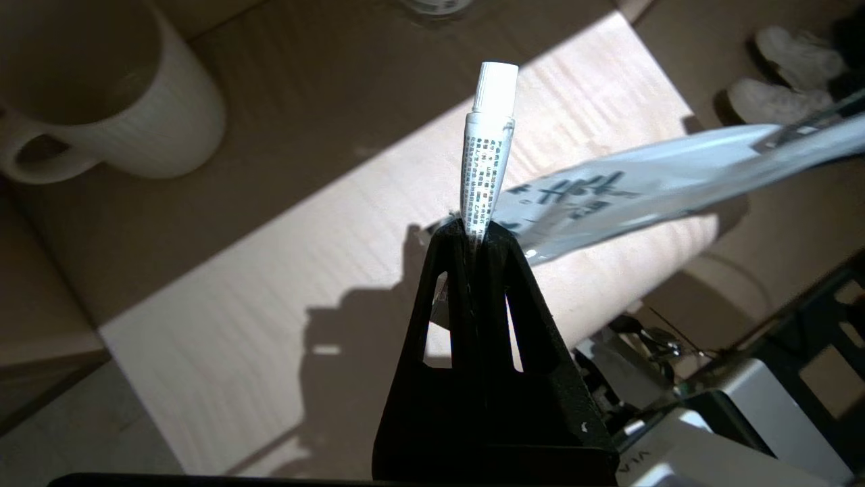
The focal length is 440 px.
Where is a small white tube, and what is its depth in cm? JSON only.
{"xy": [488, 141], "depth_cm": 10.9}
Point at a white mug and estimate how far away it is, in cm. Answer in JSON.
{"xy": [101, 87], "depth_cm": 27.4}
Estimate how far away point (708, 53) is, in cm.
115.2
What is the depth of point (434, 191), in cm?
33.2
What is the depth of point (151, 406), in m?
0.295
